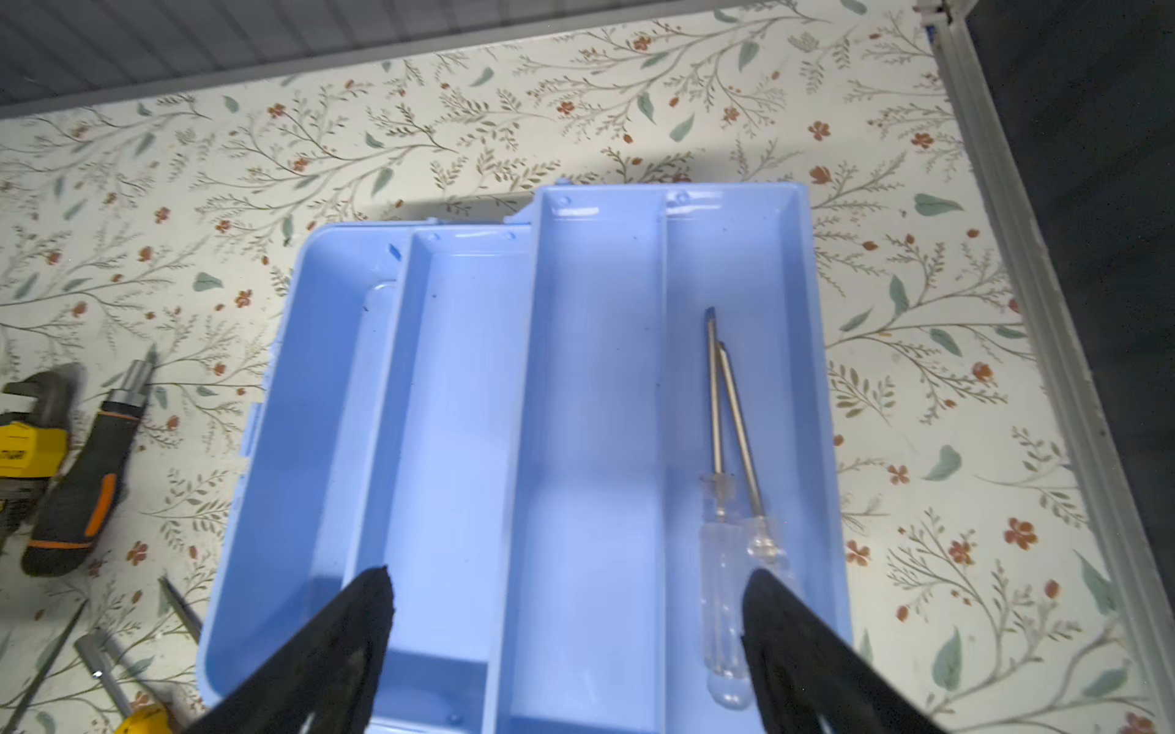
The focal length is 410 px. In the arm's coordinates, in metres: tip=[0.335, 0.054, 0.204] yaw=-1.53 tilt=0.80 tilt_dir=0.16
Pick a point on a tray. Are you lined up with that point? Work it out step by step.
Tray: pixel (597, 381)
Spot straight below the gripper: (587, 553)
Error right in the picture ≈ 0.007 m
Error up in the picture ≈ 0.069 m
Picture right, in the arm's axes = (cos(yaw), sin(yaw)) = (cos(-1.53), sin(-1.53)) = (0.041, -0.999)
Picture up, in the arm's axes = (-sin(yaw), cos(yaw)) = (0.999, 0.041)
Move = error right * picture right + error up * picture up = 0.007 * (0.041, -0.999) + 0.069 * (0.999, 0.041) = (0.069, -0.004) m
Goal = tip + move = (0.335, 0.054) + (0.069, -0.004) = (0.404, 0.050) m
Length of the move = sqrt(0.069^2 + (-0.004)^2) = 0.069 m
Lined up (within 0.02 m)? 0.069 >= 0.02, so no
